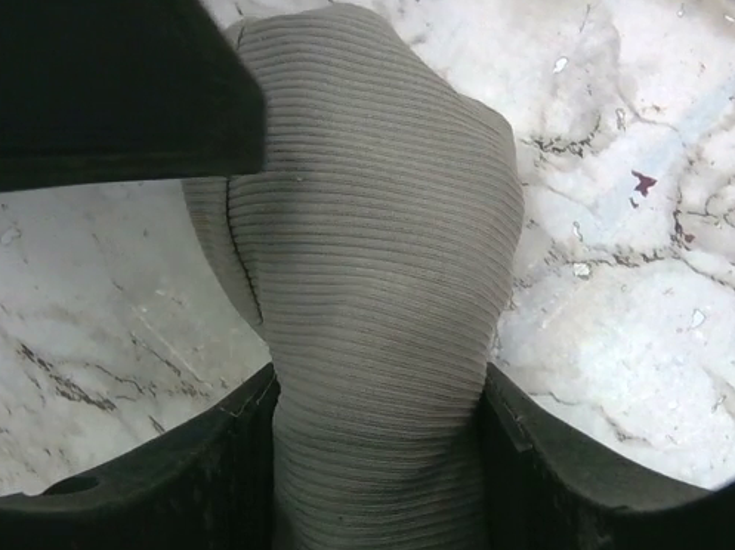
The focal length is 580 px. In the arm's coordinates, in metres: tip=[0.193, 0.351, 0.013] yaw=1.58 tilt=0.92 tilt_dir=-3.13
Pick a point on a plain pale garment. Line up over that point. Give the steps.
Plain pale garment: pixel (363, 253)
Where the gripper would land: (385, 378)
Gap right in the picture ≈ -0.002 m
Gap up in the picture ≈ 0.027 m
Picture right, in the arm's axes = (cos(yaw), sin(yaw)) = (cos(1.58), sin(1.58)) = (-0.009, 1.000)
Picture up, in the arm's axes = (-sin(yaw), cos(yaw)) = (-1.000, -0.009)
Move = gap right · picture right + gap up · picture up = -0.002 · (-0.009, 1.000) + 0.027 · (-1.000, -0.009) = (-0.027, -0.002) m
Goal = tip + move = (0.193, 0.351) + (-0.027, -0.002) = (0.166, 0.349) m
Length of the move = √((-0.027)² + (-0.002)²) = 0.027 m
Lined up to begin with (within 0.02 m)? 0.027 ≥ 0.02, so no
